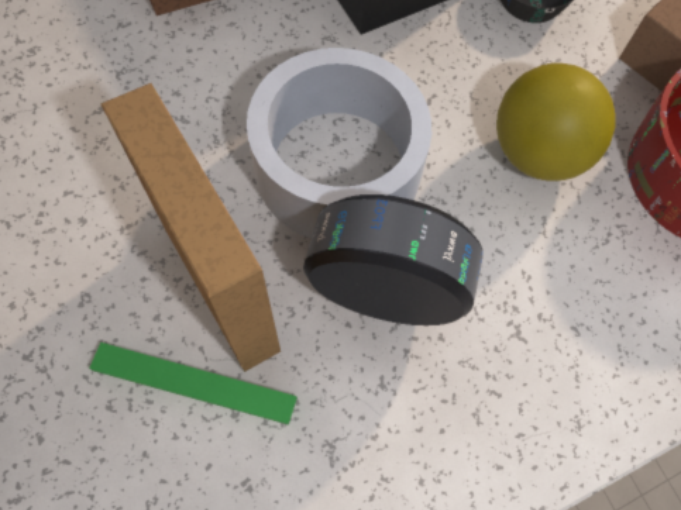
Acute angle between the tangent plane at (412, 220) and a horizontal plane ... 5°
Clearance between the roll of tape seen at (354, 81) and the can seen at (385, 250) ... 3 mm
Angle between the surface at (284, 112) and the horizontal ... 90°
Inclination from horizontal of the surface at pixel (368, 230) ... 20°
